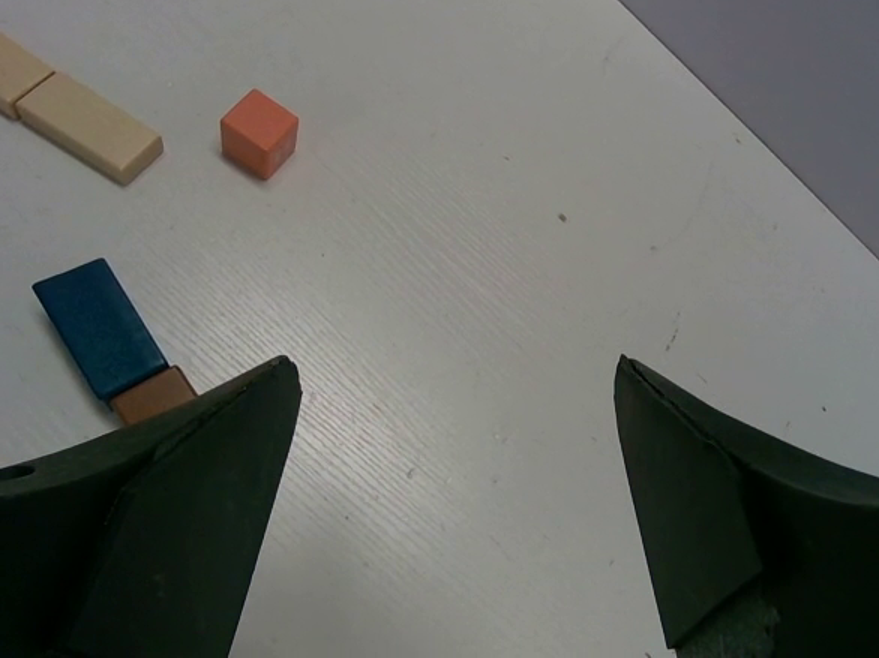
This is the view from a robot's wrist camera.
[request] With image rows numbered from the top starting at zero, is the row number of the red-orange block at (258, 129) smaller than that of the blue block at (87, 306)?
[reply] Yes.
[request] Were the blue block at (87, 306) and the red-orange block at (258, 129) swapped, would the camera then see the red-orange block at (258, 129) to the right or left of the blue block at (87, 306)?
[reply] Left.
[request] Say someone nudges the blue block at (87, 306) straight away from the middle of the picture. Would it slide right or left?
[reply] Left.
